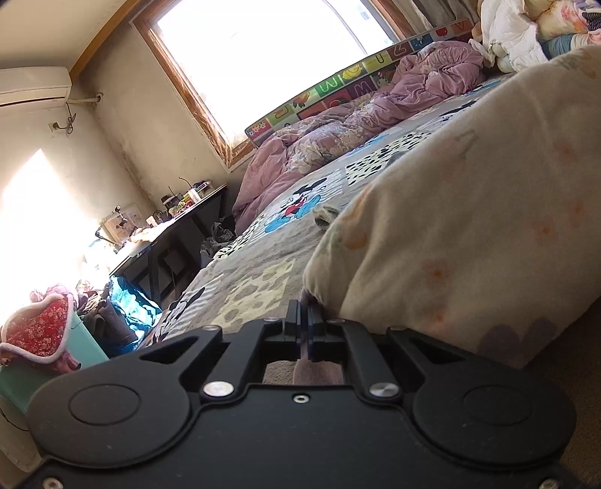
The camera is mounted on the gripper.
Camera distance of the surface at (486, 65), in feet? A rough figure will do.
3 ft.
please estimate depth for the surface at (289, 117)
I need it in feet. A rough figure will do.
5 ft.
Between the surface at (278, 95) and the surface at (486, 65), what's the distance, in feet? A rough figure will do.
4 ft.
What's the camera's distance to the surface at (94, 204), in feet? A rough figure will do.
5 ft.
Are the camera and the surface at (91, 139) more than 4 ft apart? Return a boolean.
True
the surface at (233, 94) further than 10 ft from cam
Return a boolean.
False
How far is the surface at (198, 184) from me, looking through this camera, in feet? A rough figure will do.
6 ft.
